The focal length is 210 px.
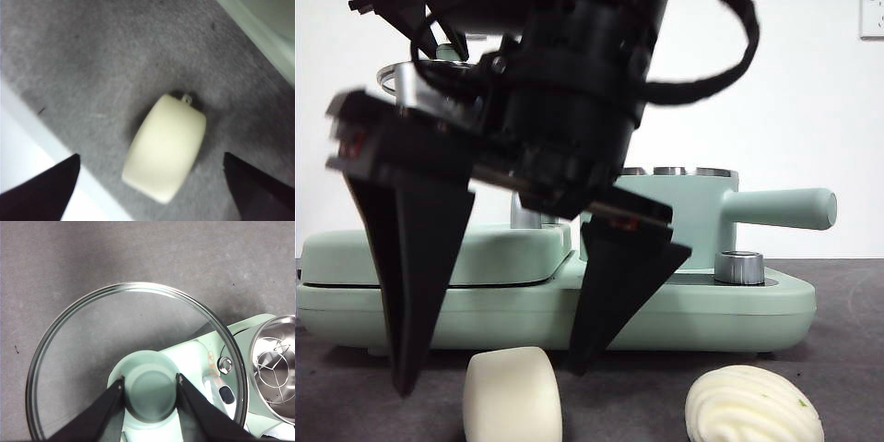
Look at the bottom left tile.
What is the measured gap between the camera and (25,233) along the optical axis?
14.19 inches

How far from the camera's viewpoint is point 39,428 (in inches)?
5.29

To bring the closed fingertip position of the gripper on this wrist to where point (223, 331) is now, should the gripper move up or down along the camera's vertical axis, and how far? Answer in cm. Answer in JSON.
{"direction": "up", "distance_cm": 3.0}

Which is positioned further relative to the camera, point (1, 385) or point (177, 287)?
point (177, 287)

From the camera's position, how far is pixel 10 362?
0.327 m

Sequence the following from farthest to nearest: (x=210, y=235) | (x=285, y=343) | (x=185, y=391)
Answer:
(x=210, y=235)
(x=285, y=343)
(x=185, y=391)

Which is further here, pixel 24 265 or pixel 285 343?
pixel 24 265

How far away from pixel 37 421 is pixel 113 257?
0.312 m

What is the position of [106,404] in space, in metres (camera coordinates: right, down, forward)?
(-0.019, 0.031, 0.089)

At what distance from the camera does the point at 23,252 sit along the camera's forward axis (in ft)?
1.164

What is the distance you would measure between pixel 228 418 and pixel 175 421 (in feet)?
0.424

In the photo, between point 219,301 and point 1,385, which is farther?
point 219,301

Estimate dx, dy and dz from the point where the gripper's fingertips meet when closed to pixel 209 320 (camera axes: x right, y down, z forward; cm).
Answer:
(4.5, -3.8, 4.3)

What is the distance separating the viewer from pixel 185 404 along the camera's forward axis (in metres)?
0.095

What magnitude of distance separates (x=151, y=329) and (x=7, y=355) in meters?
0.233

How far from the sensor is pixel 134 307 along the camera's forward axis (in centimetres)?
37.2

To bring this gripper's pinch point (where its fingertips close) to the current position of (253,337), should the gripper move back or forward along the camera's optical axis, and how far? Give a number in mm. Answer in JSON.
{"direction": "forward", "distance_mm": 121}

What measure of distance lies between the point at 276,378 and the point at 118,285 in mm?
281

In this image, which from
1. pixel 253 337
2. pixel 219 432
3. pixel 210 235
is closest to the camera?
pixel 219 432

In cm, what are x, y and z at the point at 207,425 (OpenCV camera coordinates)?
(2.0, 3.3, 7.3)

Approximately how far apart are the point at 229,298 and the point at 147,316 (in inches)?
6.58

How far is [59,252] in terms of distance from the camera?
0.365 meters

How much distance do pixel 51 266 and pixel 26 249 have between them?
5.0cm

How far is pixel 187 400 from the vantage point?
92 millimetres

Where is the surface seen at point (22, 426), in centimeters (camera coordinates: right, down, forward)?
(-19.0, 14.1, 30.9)

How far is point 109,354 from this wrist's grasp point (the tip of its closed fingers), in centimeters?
24.4

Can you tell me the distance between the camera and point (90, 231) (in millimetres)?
380
